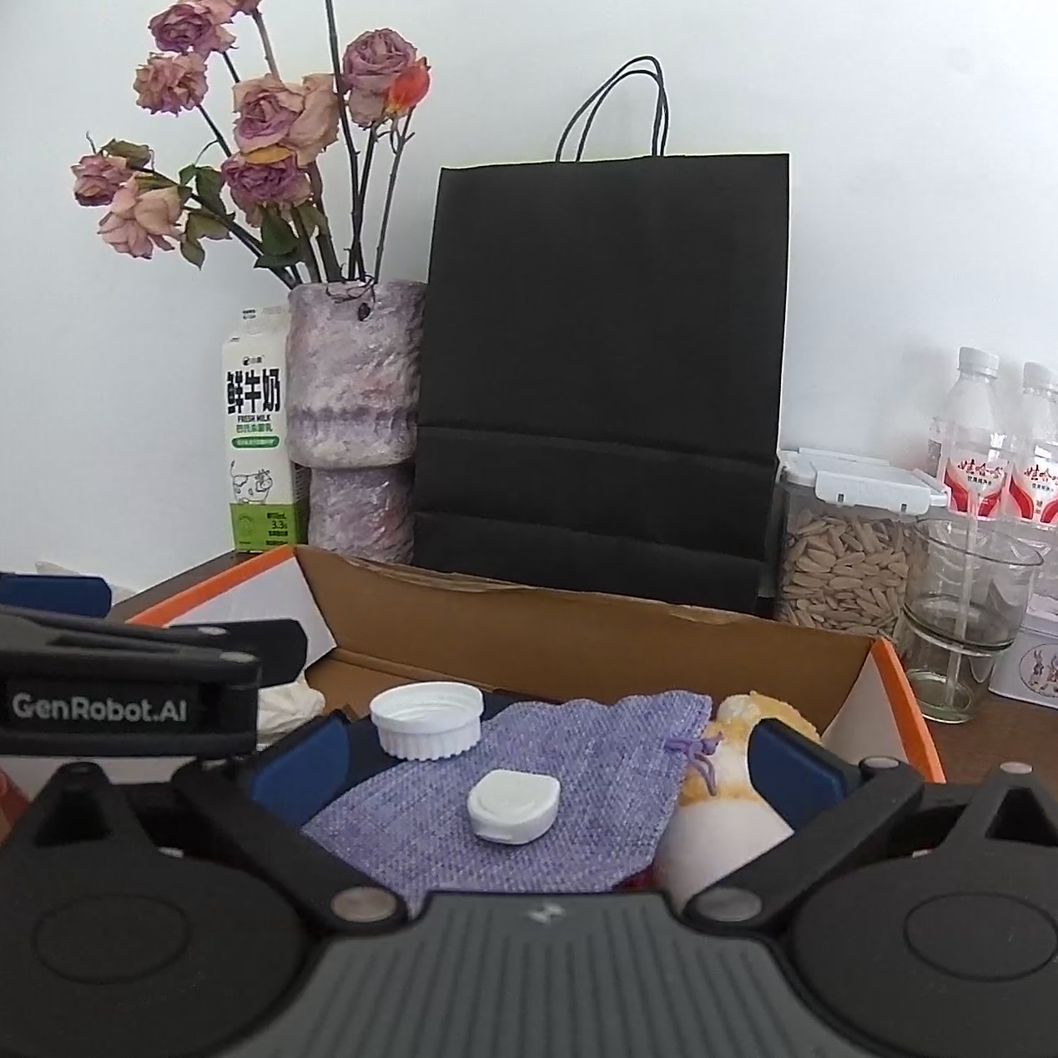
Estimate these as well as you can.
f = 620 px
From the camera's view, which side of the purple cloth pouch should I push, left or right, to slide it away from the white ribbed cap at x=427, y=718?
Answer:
left
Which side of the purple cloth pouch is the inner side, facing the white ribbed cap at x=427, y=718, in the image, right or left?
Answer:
left
